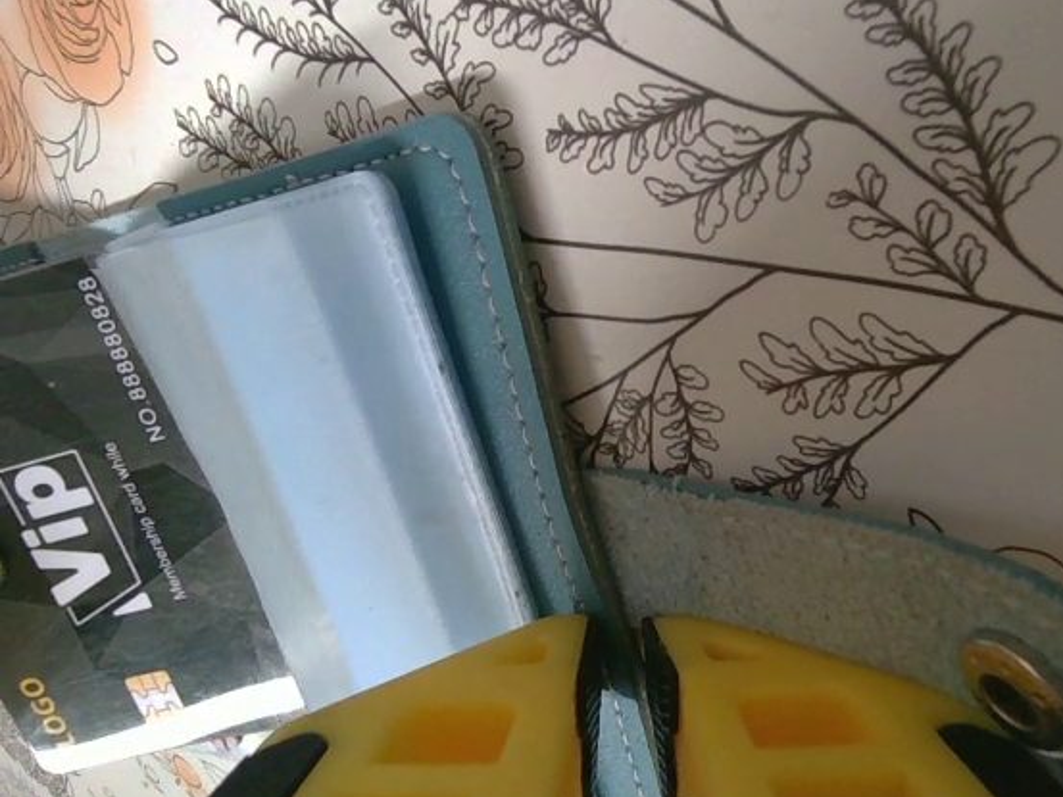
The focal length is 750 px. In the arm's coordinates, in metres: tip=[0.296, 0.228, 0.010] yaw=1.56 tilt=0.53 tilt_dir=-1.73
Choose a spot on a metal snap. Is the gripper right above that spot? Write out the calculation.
Metal snap: pixel (1013, 682)
Spot straight below the gripper: (630, 646)
Error right in the image ≈ 0.041 m
Error up in the image ≈ 0.014 m (as if seen from straight overhead; perspective puts the point's pixel below the landing spot)
Image right, in the arm's axes = (cos(yaw), sin(yaw)) = (cos(1.56), sin(1.56)) = (0.011, 1.000)
Image up, in the arm's axes = (-sin(yaw), cos(yaw)) = (-1.000, 0.011)
Move = error right × image right + error up × image up = 0.041 × (0.011, 1.000) + 0.014 × (-1.000, 0.011) = (-0.014, 0.041) m
New position = tip + move = (0.296, 0.228) + (-0.014, 0.041) = (0.282, 0.269) m
Length of the move = √((-0.014)² + 0.041²) = 0.043 m
Lined up (within 0.02 m)? 0.043 ≥ 0.02, so no
